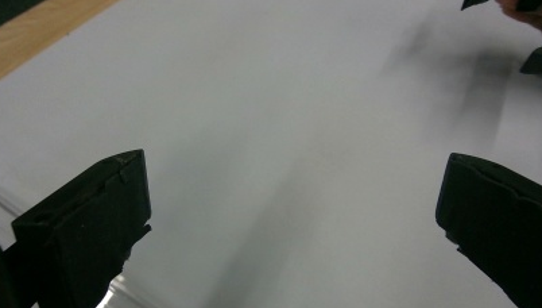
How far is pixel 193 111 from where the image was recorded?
0.272 meters

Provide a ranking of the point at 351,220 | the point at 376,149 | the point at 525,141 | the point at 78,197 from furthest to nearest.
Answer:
the point at 525,141 > the point at 376,149 > the point at 351,220 > the point at 78,197

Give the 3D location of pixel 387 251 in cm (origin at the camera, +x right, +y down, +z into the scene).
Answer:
(8.9, 7.5, 22.6)

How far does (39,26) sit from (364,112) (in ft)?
1.203

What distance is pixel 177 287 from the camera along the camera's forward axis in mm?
199

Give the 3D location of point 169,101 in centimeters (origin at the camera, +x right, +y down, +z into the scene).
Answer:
(-9.7, -4.9, 27.4)

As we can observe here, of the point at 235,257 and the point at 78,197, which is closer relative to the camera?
the point at 78,197

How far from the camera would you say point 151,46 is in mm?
308

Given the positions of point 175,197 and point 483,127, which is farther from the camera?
point 483,127

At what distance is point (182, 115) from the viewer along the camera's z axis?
10.57 inches

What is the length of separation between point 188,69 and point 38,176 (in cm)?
16.1

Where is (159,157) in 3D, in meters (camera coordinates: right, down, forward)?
(-0.094, 0.003, 0.245)

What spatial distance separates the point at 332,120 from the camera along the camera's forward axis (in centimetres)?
28.3

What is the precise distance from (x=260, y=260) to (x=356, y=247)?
2.92 inches

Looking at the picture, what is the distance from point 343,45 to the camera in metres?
0.340

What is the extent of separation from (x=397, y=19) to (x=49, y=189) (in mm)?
419

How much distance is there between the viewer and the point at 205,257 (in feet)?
0.689

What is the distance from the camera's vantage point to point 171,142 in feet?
0.830

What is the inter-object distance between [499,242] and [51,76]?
0.349 metres

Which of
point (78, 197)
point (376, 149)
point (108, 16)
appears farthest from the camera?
point (108, 16)

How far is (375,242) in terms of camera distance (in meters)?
0.229

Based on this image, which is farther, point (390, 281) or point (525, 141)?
point (525, 141)

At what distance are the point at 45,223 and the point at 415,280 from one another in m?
0.236
